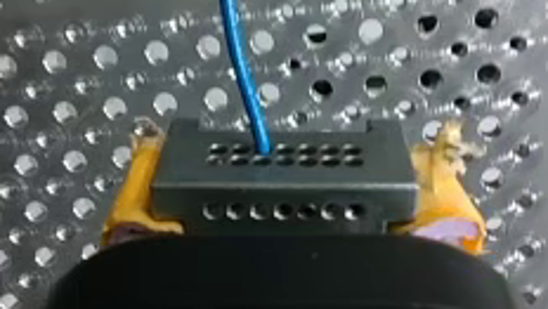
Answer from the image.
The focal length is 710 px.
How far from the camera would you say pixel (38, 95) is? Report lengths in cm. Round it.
I'd estimate 28 cm.
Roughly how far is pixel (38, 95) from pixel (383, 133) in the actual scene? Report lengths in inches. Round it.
approx 7 in
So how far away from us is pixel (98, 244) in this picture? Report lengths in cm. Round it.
The depth is 29 cm.
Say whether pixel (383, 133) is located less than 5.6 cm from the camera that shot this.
No
